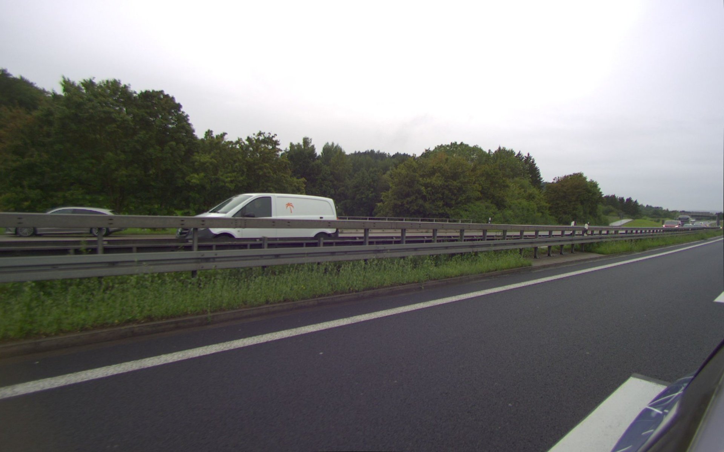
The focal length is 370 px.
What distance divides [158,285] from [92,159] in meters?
22.8

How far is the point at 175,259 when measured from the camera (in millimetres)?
6032

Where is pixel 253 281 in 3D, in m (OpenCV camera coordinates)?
(-1.88, 1.05, 6.80)

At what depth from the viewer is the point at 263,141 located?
29.5 metres

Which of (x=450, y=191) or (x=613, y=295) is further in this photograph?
(x=450, y=191)

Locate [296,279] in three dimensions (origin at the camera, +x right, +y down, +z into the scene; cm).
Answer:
(-117, 108, 727)

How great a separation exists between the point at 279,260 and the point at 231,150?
23.3m

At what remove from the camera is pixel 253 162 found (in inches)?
1122

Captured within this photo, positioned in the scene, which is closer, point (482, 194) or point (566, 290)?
point (566, 290)

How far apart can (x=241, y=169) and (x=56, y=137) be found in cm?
1114

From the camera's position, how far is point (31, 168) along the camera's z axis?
22.6 m

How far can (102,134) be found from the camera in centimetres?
2504

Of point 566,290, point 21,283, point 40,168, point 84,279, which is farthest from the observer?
point 40,168

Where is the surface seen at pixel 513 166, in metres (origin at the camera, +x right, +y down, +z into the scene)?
(33.37, -11.38, 79.80)

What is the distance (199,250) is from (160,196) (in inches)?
904

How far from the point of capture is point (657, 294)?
791cm

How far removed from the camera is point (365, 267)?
858cm

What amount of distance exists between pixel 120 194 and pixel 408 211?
95.1ft

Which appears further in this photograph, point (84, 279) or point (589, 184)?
point (589, 184)

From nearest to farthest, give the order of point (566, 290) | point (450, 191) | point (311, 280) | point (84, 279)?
point (84, 279) → point (311, 280) → point (566, 290) → point (450, 191)

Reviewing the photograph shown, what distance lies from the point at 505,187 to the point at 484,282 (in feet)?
146

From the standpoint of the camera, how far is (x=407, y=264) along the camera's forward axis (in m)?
9.42

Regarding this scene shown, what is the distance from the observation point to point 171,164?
2503 cm
